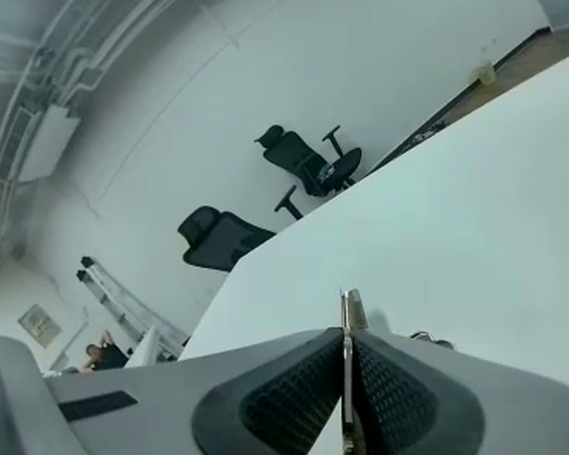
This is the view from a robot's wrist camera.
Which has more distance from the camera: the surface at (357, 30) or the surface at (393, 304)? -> the surface at (357, 30)
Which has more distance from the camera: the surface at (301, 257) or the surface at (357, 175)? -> the surface at (357, 175)
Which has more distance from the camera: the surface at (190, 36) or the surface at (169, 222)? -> the surface at (169, 222)
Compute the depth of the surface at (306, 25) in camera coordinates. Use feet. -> about 6.2 feet
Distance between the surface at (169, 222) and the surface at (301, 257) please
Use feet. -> about 8.5 feet
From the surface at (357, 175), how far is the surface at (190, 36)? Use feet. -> about 7.5 feet
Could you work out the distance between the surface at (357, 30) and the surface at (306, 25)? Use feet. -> about 1.8 feet
